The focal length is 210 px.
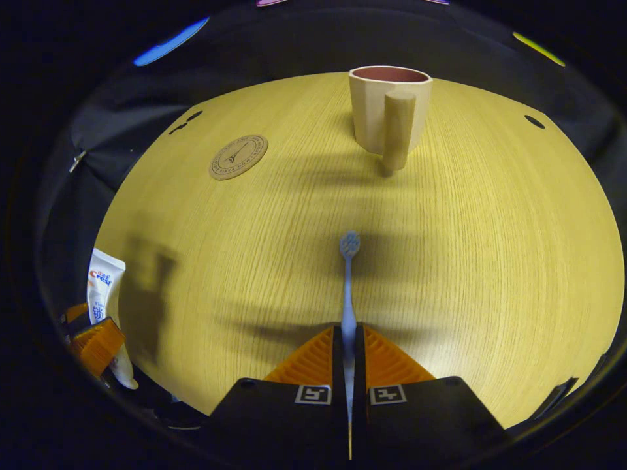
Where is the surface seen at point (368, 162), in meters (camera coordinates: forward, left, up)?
(0.201, -0.055, 0.087)

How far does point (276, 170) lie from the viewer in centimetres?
22.7

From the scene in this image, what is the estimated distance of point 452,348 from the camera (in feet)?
0.35

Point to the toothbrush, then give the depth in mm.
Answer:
[348, 286], 149 mm

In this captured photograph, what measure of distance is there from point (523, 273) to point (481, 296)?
0.179ft

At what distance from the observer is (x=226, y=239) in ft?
0.66

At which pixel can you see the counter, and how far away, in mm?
(482, 262), 128 mm

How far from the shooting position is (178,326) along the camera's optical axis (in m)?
0.17

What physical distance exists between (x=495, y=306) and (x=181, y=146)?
0.58m

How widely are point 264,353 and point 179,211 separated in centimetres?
23.1

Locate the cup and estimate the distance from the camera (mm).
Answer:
(388, 108), 112 mm

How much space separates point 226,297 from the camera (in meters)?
0.17

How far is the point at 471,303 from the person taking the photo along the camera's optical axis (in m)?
0.12

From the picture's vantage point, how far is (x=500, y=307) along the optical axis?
0.11 meters

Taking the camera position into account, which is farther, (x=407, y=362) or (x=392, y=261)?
(x=392, y=261)

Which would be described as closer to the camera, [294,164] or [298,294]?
[298,294]

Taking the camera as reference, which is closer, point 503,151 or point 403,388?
point 403,388

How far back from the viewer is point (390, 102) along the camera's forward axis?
106 millimetres

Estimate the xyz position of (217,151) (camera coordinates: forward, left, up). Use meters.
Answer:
(0.286, 0.158, 0.149)

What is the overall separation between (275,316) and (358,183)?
0.505 feet
